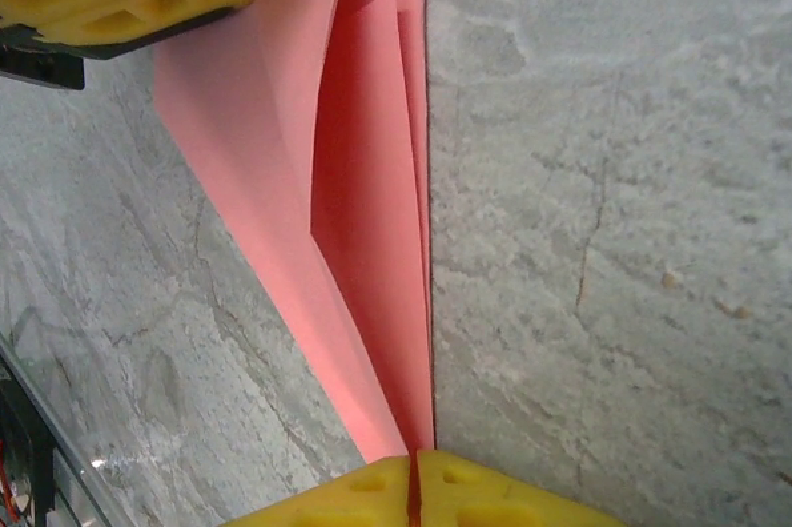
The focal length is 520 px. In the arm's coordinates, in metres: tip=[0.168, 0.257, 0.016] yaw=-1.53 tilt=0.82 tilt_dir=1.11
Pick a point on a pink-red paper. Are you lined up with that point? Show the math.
Pink-red paper: at (293, 105)
Where the gripper would land if lowered straight down: (430, 472)
Error right in the image ≈ -0.031 m
Error up in the image ≈ 0.070 m
Image right, in the arm's axes = (cos(yaw), sin(yaw)) = (cos(-1.53), sin(-1.53)) = (0.041, -0.999)
Image up, in the arm's axes = (-sin(yaw), cos(yaw)) = (0.999, 0.041)
Move = error right × image right + error up × image up = -0.031 × (0.041, -0.999) + 0.070 × (0.999, 0.041) = (0.069, 0.034) m
New position = tip + move = (0.168, 0.257) + (0.069, 0.034) = (0.237, 0.291) m
Length of the move = √(0.069² + 0.034²) = 0.077 m
Lined up (within 0.02 m)? 0.077 ≥ 0.02, so no
